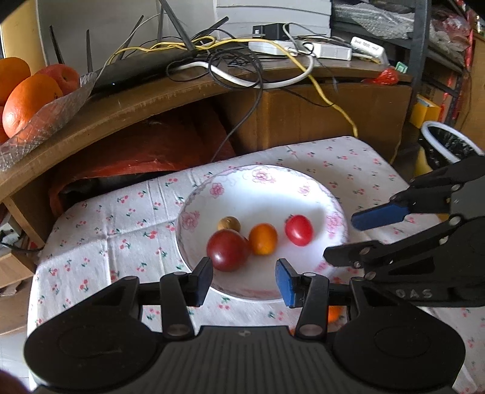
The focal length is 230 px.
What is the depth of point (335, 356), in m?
0.046
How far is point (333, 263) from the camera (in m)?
0.168
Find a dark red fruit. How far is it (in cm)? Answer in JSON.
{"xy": [227, 249], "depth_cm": 20.3}
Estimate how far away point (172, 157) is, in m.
0.330
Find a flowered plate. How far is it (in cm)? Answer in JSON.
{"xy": [333, 209], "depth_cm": 24.4}
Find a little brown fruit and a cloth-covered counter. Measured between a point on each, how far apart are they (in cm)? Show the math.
Little brown fruit: at (229, 223), depth ≈ 23.9 cm
Cloth-covered counter: at (106, 230), depth ≈ 26.8 cm
Gap in the image plane ≈ 17.3 cm
Depth gap = 26.8 − 23.9 = 2.9 cm
Total distance = √(gap in the image plane² + depth gap²) = √(17.3² + 2.9²) = 17.5 cm
